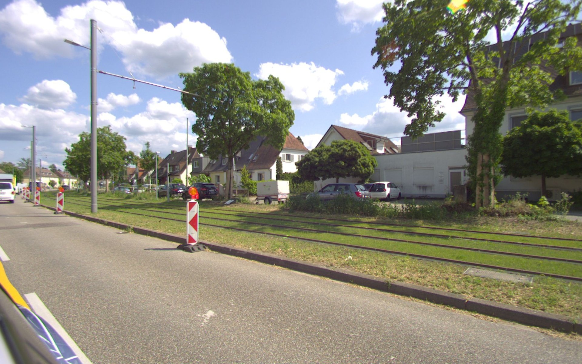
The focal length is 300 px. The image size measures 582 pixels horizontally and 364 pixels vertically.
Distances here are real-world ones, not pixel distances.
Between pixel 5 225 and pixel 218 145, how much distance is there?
623 inches

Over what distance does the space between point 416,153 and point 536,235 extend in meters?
20.2

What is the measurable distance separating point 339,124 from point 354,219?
23.3 meters

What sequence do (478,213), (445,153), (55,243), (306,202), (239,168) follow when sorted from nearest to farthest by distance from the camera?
1. (55,243)
2. (478,213)
3. (306,202)
4. (445,153)
5. (239,168)

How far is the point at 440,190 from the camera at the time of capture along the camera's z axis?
25.8 metres

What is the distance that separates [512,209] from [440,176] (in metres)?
15.4

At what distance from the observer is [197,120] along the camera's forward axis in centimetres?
2515

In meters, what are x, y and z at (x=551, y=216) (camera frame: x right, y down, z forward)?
(8.73, 1.13, 9.97)

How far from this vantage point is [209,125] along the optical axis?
23673 mm

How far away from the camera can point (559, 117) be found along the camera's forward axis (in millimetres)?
16332

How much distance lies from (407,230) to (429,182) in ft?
63.8

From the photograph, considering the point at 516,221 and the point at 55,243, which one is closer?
the point at 55,243

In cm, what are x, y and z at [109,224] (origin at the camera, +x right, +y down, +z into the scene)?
(-689, 164, 1176)

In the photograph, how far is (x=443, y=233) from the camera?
826 centimetres

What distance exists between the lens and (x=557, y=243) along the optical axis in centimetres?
701

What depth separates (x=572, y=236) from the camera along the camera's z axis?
7.71 meters

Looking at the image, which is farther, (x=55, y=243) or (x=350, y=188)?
(x=350, y=188)

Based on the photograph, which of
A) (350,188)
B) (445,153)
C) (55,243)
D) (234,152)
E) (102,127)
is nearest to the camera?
(55,243)

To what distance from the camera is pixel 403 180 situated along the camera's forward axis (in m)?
27.9

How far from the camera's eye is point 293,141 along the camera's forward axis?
1723 inches

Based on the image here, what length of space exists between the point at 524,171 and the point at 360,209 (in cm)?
1289

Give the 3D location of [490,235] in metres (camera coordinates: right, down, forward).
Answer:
(5.38, 1.40, 7.99)

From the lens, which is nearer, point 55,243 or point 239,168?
point 55,243
